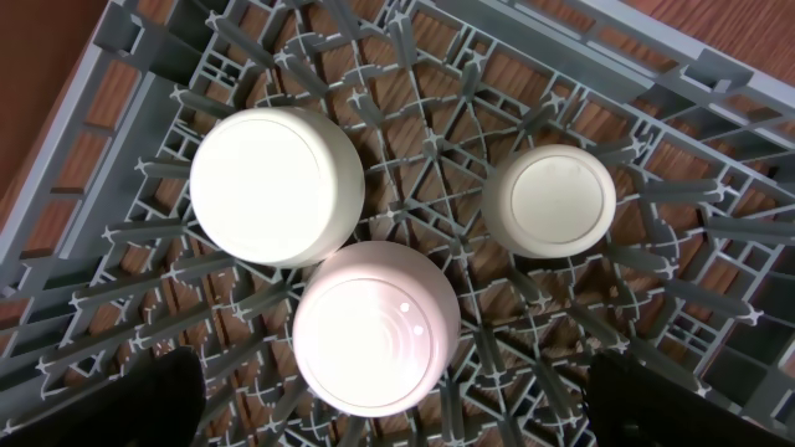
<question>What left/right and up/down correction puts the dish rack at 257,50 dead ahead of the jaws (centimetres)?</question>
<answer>10.7cm left, then 6.3cm up.</answer>
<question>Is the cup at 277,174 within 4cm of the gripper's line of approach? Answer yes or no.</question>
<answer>No.</answer>
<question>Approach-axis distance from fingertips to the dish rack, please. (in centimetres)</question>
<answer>26.3cm.</answer>
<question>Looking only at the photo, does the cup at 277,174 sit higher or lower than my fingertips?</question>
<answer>Higher.</answer>
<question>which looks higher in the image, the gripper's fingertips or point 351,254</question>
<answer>Point 351,254.</answer>
